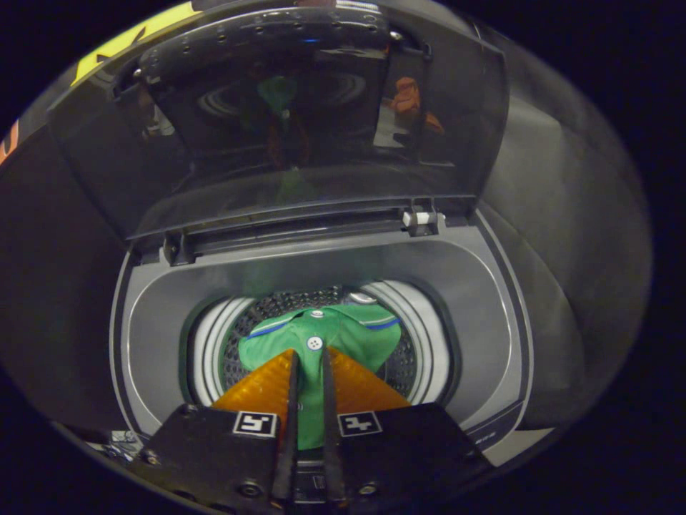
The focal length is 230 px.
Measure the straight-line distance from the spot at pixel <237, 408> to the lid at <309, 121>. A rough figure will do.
approx. 19 cm
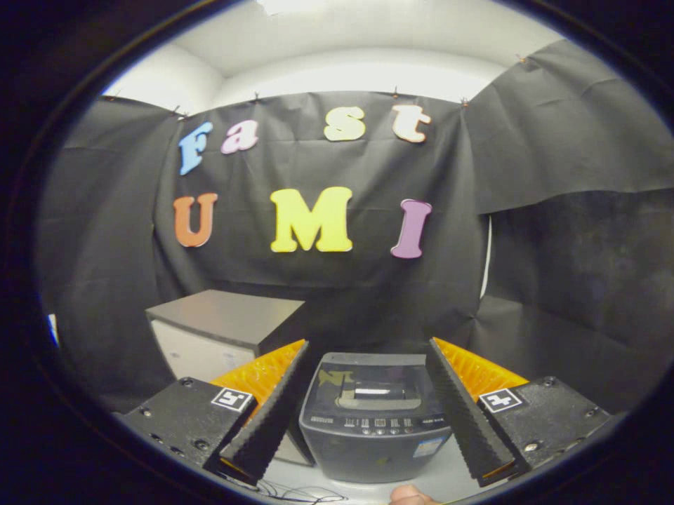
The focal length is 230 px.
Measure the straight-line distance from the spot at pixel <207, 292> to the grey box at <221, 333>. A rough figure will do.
approx. 36 cm
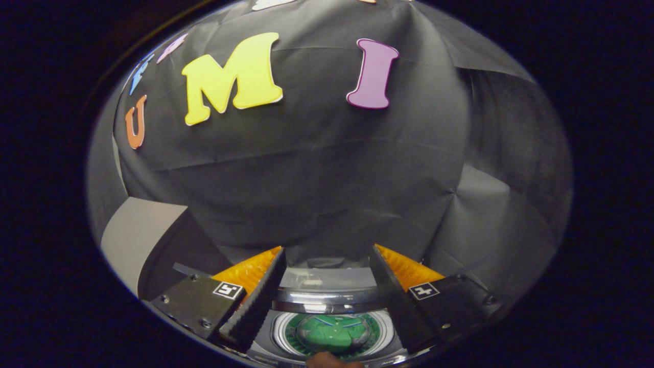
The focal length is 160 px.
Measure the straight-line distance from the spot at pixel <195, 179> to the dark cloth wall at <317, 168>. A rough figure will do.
approx. 52 cm
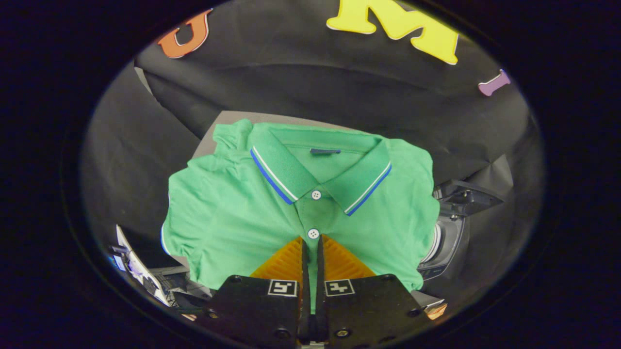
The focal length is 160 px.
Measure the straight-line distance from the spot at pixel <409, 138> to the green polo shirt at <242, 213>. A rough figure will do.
approx. 84 cm
